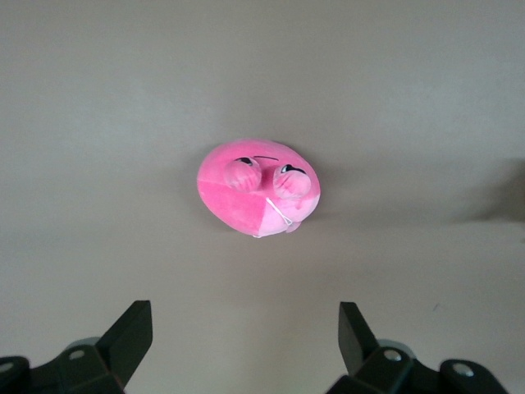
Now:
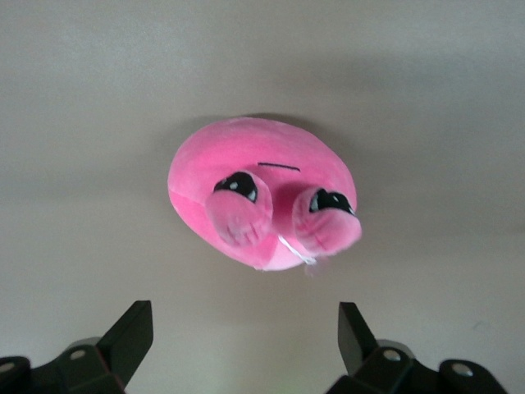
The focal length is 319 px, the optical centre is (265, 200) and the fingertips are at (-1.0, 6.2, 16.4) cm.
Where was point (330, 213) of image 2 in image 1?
[292, 171]
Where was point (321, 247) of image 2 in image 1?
[287, 190]
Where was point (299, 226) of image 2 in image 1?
[276, 182]
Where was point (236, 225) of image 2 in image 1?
[240, 175]
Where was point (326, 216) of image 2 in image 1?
[289, 173]
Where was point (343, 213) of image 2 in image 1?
[300, 172]
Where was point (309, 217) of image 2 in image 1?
[281, 175]
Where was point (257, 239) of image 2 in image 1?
[252, 185]
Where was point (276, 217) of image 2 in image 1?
[264, 184]
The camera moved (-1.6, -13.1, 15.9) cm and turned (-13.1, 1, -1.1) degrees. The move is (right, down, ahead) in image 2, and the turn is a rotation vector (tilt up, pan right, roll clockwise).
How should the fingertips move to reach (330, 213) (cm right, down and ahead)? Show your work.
In image 1: (292, 171)
Lens distortion: small
Corrected for the turn = (292, 171) rotated by (13.1, -1, 1.1) degrees = (289, 95)
Disparity in y = 95 - 213 = -118 px
Pixels from centre = 95 - 200 = -105 px
Depth = (focal length * move down - pixels from centre * move ahead) / disparity = (319 * (-13.1) - (-105) * 15.9) / (-118) = (-4178.9 - (-1669.5)) / (-118) = -2509.4 / (-118) = 21.3 cm
Right of the camera = (x - centre x) * depth / focal length = (330 - 265) * 21.3 / 319 = 4.3 cm
Down from the camera = (y - centre y) * depth / focal length = (213 - 200) * 21.3 / 319 = 0.9 cm
Offset = (right, down, depth) - fingertips = (4.3, 0.9, 21.3) - (-1.0, 6.2, 16.4) = (5.3, -5.3, 4.9) cm
Between the fingers? no
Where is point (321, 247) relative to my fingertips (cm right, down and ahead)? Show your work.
In image 1: (287, 190)
Lens distortion: small
Corrected for the turn = (287, 190) rotated by (13.1, -1, 1.1) degrees = (283, 116)
Disparity in y = 116 - 247 = -131 px
Pixels from centre = 116 - 200 = -84 px
Depth = (focal length * move down - pixels from centre * move ahead) / disparity = (319 * (-13.1) - (-84) * 15.9) / (-131) = (-4178.9 - (-1335.6)) / (-131) = -2843.3 / (-131) = 21.7 cm
Right of the camera = (x - centre x) * depth / focal length = (321 - 265) * 21.7 / 319 = 3.8 cm
Down from the camera = (y - centre y) * depth / focal length = (247 - 200) * 21.7 / 319 = 3.2 cm
Offset = (right, down, depth) - fingertips = (3.8, 3.2, 21.7) - (-1.0, 6.2, 16.4) = (4.8, -3.0, 5.3) cm
Between the fingers? no
